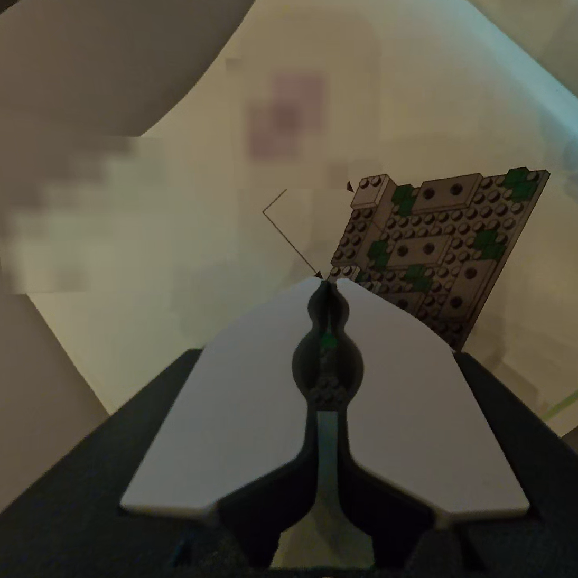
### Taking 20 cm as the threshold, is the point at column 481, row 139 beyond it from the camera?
No.

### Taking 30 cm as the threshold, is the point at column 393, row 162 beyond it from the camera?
No.

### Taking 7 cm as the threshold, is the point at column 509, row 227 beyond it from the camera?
Yes.

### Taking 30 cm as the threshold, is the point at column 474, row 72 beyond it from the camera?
No.

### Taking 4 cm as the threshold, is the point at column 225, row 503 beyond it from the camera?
Yes.

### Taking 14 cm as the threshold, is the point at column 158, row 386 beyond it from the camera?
No.

